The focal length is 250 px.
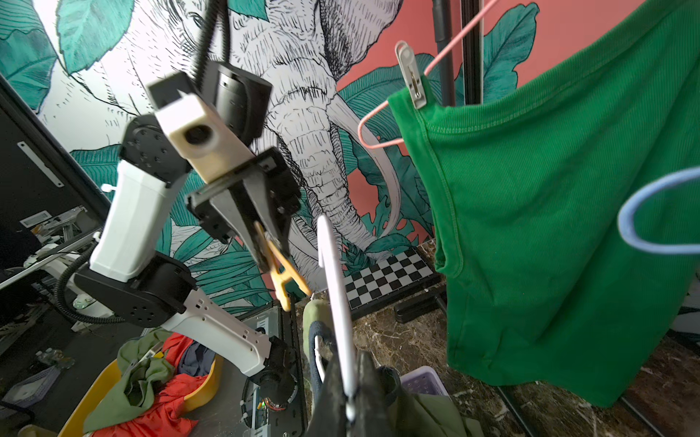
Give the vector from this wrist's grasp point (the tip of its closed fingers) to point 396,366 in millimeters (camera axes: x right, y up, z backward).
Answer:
(112, -252, -465)

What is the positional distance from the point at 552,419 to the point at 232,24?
0.916 meters

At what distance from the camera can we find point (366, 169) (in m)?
0.733

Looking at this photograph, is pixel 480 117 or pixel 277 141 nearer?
pixel 480 117

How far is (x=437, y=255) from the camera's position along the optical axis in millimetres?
330

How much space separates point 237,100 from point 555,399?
2.155 feet

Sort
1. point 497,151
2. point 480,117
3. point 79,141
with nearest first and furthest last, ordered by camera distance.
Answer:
point 480,117 → point 497,151 → point 79,141

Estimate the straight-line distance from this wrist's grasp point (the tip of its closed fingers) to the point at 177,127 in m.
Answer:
0.169

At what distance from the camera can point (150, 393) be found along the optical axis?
1.774ft

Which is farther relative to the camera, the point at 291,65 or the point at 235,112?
the point at 291,65

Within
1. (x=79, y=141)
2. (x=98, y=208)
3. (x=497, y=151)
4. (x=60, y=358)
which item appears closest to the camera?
(x=497, y=151)

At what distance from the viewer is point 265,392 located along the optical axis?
519 mm

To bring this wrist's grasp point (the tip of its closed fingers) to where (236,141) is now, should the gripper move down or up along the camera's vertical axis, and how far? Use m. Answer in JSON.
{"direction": "up", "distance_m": 0.119}

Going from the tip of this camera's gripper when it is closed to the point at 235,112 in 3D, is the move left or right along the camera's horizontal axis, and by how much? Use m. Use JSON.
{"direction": "left", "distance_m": 0.115}

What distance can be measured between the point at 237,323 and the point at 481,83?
2.728 ft

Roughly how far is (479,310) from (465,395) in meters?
0.198

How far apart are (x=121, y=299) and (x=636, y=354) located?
2.336 ft

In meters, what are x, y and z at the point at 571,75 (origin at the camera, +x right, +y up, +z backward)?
(0.199, 0.124, -0.217)

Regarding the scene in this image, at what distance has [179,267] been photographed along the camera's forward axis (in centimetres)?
41.4

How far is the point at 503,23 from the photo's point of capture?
576mm

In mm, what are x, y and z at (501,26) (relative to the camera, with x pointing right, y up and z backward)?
(367, 441, -582)

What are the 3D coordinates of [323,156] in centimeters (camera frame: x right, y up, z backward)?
(-6.6, 17.8, -68.2)

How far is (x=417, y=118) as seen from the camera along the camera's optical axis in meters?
0.255

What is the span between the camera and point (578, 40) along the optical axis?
1.513 ft

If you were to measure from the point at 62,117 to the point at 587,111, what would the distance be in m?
0.874

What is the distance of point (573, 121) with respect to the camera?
241 mm

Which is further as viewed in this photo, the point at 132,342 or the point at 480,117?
the point at 132,342
